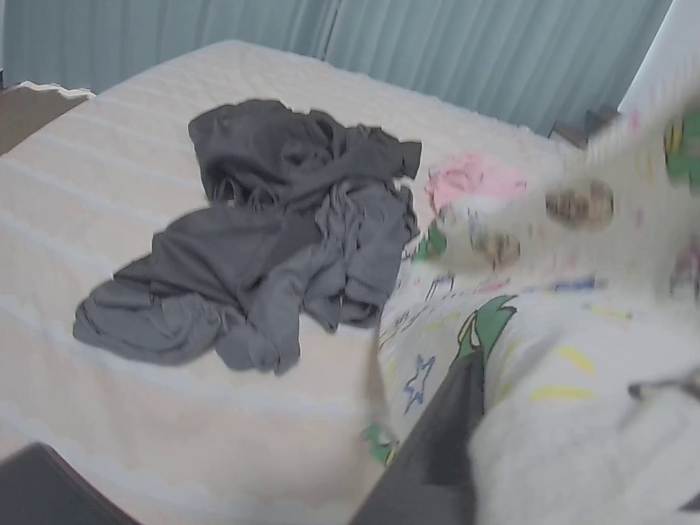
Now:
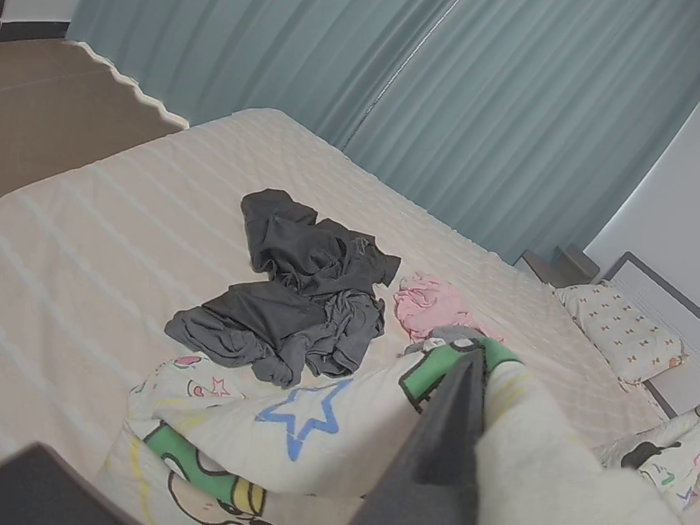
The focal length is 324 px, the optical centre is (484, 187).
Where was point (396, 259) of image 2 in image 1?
[415, 145]
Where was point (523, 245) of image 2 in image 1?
[552, 117]
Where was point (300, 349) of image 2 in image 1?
[283, 297]
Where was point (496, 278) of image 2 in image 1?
[537, 150]
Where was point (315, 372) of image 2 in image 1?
[328, 328]
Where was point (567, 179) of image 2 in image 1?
[583, 30]
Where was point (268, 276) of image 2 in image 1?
[233, 205]
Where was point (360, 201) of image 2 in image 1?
[354, 99]
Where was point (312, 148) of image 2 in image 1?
[282, 63]
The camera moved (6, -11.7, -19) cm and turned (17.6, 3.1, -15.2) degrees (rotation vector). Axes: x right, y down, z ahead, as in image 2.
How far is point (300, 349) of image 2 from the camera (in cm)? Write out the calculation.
In image 1: (283, 297)
Lens distortion: too large to triangulate
Depth ≈ 36.2 cm
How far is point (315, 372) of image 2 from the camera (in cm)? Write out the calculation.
In image 1: (328, 328)
Lens distortion: too large to triangulate
Depth ≈ 38.1 cm
